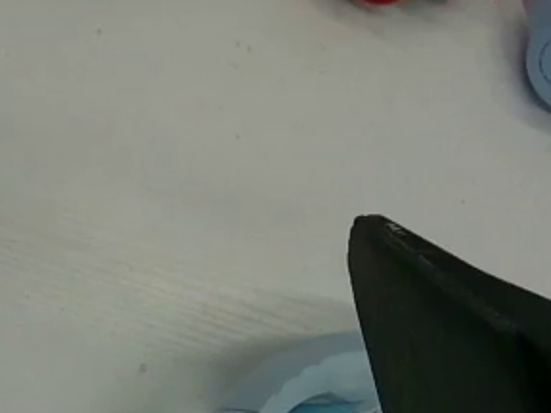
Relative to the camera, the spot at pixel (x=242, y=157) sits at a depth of 44.4 cm.
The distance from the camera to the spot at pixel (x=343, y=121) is 48.1 cm.
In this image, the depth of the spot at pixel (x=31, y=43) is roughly 39.8 cm.
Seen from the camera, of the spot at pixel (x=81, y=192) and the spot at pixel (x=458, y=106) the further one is the spot at pixel (x=458, y=106).
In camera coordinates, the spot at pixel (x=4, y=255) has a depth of 37.1 cm.
